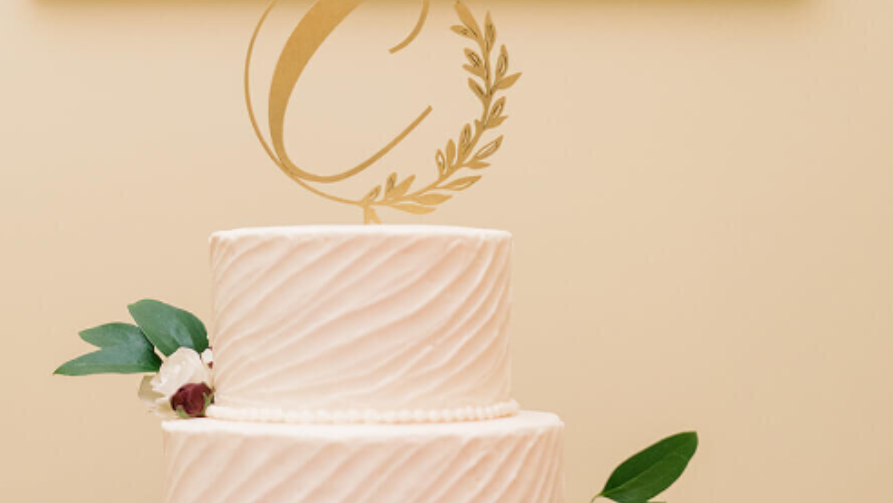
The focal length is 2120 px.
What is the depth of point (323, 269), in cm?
108.7
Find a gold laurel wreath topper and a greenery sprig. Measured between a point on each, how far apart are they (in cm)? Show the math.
Gold laurel wreath topper: pixel (323, 26), depth ≈ 118.8 cm
Greenery sprig: pixel (138, 340), depth ≈ 119.4 cm
Offset across the image ≈ 20.5 cm
Depth offset = 119.4 - 118.8 = 0.6 cm
Total distance = sqrt(offset across the image^2 + depth offset^2) = sqrt(20.5^2 + 0.6^2) = 20.5 cm
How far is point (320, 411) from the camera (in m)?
1.09
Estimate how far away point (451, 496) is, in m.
1.06
